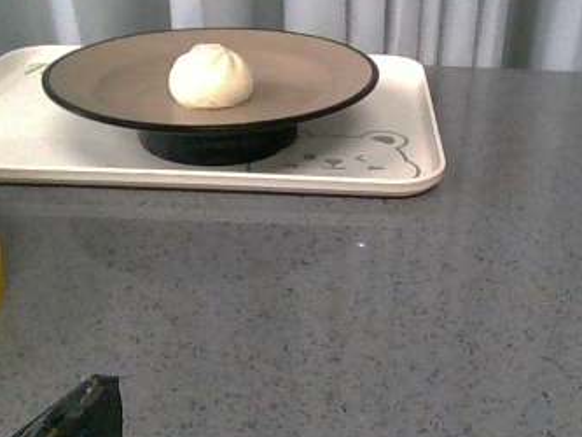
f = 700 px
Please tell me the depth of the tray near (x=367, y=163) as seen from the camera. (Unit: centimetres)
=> I'd estimate 46.7 cm.
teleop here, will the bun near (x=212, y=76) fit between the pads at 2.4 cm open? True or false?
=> False.
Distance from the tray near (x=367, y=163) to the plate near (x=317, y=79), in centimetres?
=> 9.3 cm
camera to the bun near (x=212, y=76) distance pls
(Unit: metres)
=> That's 0.465 m.
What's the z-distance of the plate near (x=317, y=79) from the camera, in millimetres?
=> Looks like 519 mm.
